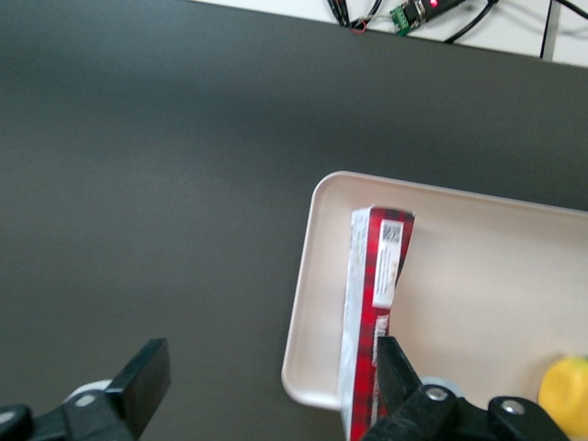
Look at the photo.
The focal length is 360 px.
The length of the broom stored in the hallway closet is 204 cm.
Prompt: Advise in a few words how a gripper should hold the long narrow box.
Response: Gently, across its narrow sides.

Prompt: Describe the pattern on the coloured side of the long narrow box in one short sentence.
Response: It has a red and black plaid pattern.

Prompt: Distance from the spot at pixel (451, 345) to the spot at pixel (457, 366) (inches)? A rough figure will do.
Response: 1

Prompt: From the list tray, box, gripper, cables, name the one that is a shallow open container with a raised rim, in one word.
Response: Tray

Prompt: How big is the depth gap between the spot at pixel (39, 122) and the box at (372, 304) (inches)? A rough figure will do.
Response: 4

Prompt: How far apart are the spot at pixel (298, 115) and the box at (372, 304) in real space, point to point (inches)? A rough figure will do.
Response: 9

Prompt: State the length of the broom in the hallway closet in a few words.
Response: 204 cm

